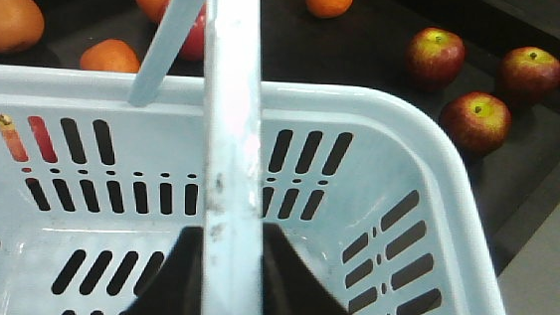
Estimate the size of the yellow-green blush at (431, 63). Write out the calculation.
Actual size ≈ 8.0 cm
Opposite edges: (419, 88), (447, 31)
Apparent size = √((447 - 419)² + (88 - 31)²) = 64 px
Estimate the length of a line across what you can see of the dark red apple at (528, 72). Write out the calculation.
Actual size ≈ 7.4 cm
Opposite edges: (528, 47), (528, 105)
Apparent size = 105 - 47 = 58 px
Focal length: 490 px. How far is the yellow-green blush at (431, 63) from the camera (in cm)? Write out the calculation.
Distance = focal length × actual size / apparent size = 490 × 8.0 / 64 = 61.2 cm
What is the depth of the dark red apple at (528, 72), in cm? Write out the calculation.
Distance = focal length × actual size / apparent size = 490 × 7.4 / 58 = 62.5 cm
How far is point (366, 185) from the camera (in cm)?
29.1
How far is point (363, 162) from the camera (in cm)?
28.0
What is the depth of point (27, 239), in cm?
34.1
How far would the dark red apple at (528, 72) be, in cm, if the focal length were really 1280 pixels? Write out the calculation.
Distance = focal length × actual size / apparent size = 1280 × 7.4 / 58 = 163.3 cm
